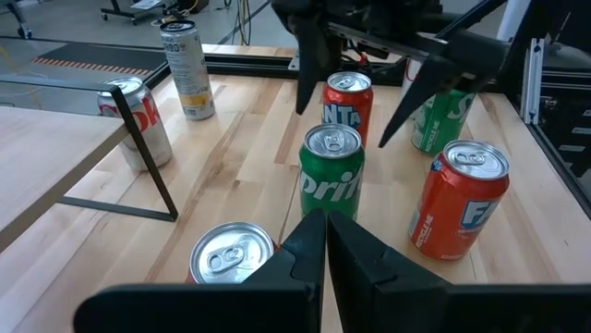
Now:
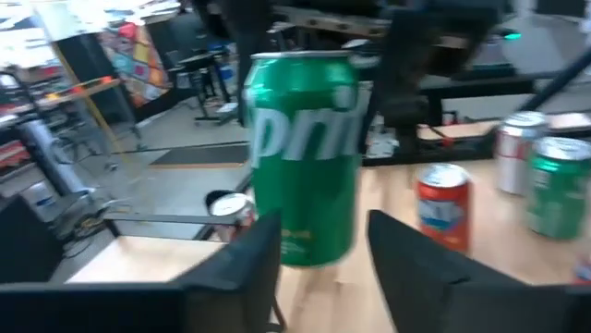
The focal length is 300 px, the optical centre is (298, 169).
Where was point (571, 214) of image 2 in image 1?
[446, 133]
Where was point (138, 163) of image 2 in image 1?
[19, 53]
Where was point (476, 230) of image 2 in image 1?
[371, 144]
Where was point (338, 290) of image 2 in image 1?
[235, 187]
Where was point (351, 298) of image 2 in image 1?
[247, 193]
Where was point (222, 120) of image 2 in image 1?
[137, 18]
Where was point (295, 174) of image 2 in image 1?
moved
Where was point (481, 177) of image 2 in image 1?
[387, 100]
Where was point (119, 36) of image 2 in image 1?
out of view
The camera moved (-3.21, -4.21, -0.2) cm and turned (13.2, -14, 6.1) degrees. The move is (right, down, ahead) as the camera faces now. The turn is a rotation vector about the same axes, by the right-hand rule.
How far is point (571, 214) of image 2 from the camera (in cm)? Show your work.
Same point in image 1: (446, 133)
Lens distortion: small
Without the rotation = (446, 133) rotated by (-13.2, 14, -6.1) degrees = (548, 180)
Shift in y = 180 - 214 = -34 px
Pixels from centre = 180 - 169 = 11 px
Depth = (focal length × move down - pixels from centre × move ahead) / shift = (300 × (-4.21) - 11 × (-0.2)) / (-34) = (-1263 - (-2.2)) / (-34) = -1260.8 / (-34) = 37.1 cm
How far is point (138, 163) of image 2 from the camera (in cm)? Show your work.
Same point in image 1: (19, 53)
Lens distortion: small
Without the rotation = (19, 53) rotated by (-13.2, 14, -6.1) degrees = (136, 160)
Shift in y = 160 - 163 = -3 px, too small to triangulate
Estimated depth ≈ 366.7 cm
